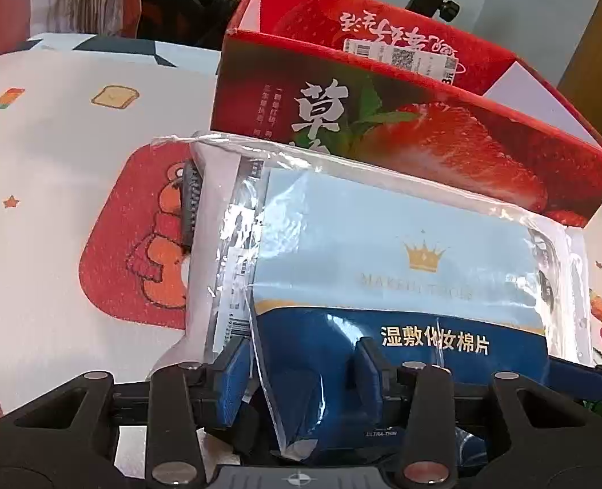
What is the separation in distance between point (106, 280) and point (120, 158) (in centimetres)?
12.1

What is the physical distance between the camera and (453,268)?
0.217 m

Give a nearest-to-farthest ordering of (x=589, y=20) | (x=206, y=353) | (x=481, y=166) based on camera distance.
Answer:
(x=206, y=353) → (x=481, y=166) → (x=589, y=20)

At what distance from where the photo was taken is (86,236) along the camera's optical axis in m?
0.248

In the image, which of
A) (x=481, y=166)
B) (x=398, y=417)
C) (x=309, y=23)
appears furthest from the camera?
(x=309, y=23)

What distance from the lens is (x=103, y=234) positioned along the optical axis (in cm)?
25.3

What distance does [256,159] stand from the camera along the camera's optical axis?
0.234m

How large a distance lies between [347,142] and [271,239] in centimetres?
9.1

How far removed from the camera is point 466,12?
1096mm

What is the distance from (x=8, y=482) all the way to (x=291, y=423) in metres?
0.107

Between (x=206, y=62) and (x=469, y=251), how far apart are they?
1.304 feet

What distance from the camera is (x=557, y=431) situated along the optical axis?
0.061m

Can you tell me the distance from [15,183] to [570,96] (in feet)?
2.873

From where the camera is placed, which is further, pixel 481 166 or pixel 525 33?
pixel 525 33

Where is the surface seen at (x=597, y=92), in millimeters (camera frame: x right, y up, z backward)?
(579, 298, -649)

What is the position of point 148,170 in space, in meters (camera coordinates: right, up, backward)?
(-0.116, 0.056, -0.307)

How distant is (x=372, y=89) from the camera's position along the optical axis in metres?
0.228

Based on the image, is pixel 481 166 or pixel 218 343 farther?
pixel 481 166

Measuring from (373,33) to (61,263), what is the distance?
1.199ft

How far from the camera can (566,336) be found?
0.836 feet

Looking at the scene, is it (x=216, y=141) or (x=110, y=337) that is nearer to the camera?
(x=110, y=337)

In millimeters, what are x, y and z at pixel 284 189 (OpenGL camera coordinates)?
(-8, 27, -214)

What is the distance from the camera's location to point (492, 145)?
0.821 feet
